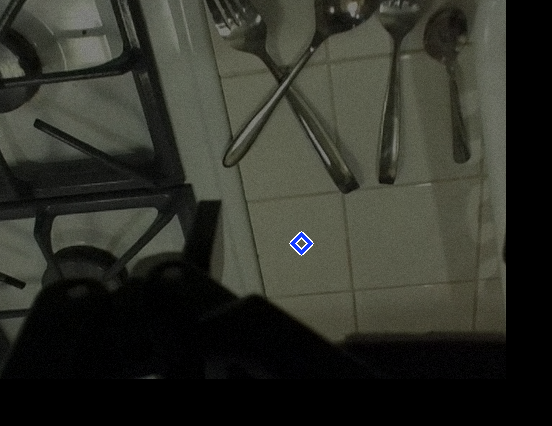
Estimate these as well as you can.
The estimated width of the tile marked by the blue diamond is eight centimetres.
